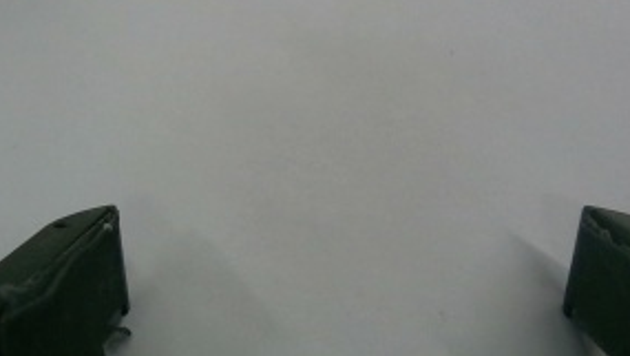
the spot at pixel (555, 191) observed depth: 4 inches
deeper of the spot at pixel (43, 264) and the spot at pixel (206, 337): the spot at pixel (206, 337)
Euclidean the spot at pixel (206, 337)–the spot at pixel (49, 9): 4 inches
the spot at pixel (500, 105) depth value: 5 inches
